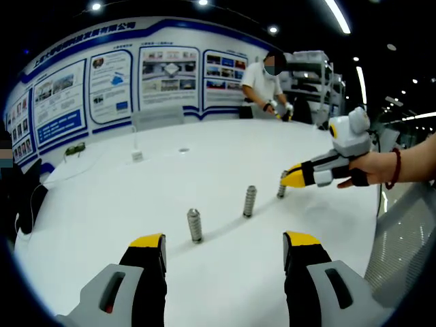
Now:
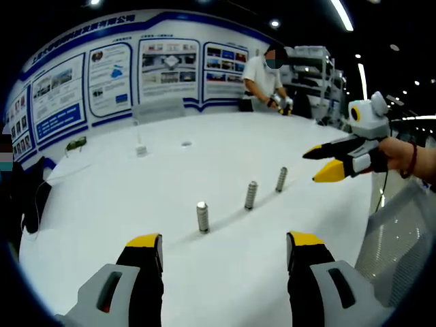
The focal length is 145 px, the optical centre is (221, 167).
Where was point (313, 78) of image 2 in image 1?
[313, 84]
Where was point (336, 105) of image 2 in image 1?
[336, 110]
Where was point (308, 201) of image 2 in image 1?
[313, 207]
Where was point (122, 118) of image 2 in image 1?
[122, 126]
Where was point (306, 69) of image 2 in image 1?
[306, 74]
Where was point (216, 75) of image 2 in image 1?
[216, 82]
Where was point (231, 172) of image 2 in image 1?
[230, 178]
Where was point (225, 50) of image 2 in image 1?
[224, 57]
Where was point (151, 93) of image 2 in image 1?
[151, 101]
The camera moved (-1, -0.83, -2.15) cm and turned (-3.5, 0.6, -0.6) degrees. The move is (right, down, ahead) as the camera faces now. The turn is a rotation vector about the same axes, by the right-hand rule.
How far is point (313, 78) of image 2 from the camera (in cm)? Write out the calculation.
In image 1: (313, 84)
Lens distortion: too large to triangulate
Estimated depth ≈ 265.2 cm
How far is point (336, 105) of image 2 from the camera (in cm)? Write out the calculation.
In image 1: (336, 110)
Lens distortion: too large to triangulate
Estimated depth ≈ 264.6 cm
